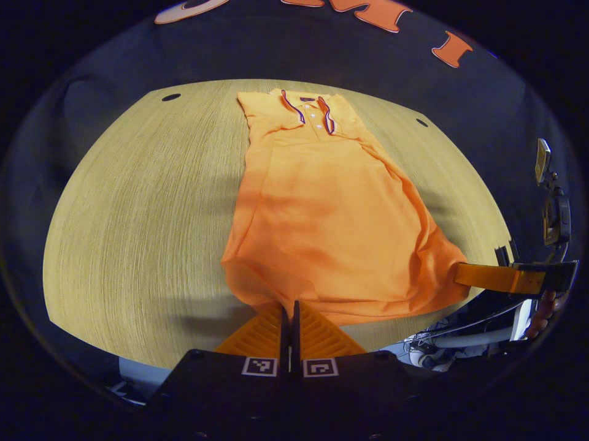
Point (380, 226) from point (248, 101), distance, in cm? 39.9cm.
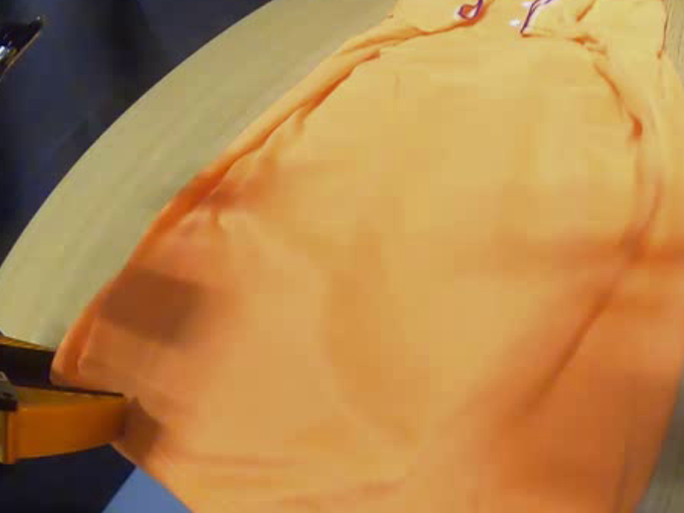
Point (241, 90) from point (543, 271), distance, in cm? 36.3cm.
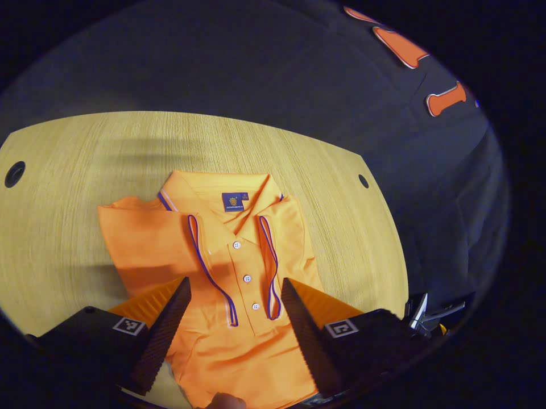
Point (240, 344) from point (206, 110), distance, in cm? 45.1cm.
